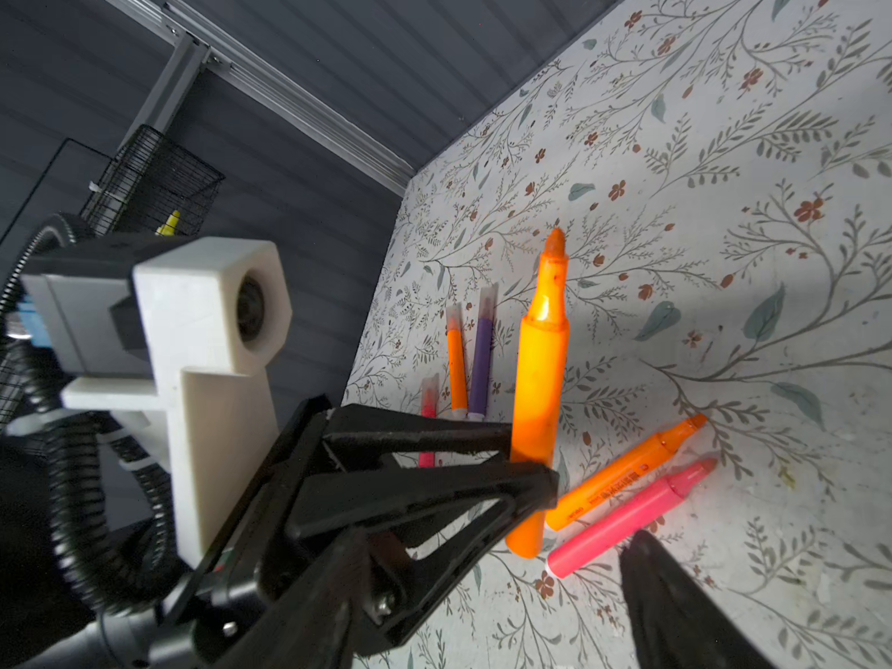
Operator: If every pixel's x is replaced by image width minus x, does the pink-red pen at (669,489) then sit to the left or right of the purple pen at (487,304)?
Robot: left
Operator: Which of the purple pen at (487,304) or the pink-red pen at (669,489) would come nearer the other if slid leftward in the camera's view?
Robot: the pink-red pen
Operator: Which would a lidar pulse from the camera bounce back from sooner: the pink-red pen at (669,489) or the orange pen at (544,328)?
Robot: the orange pen
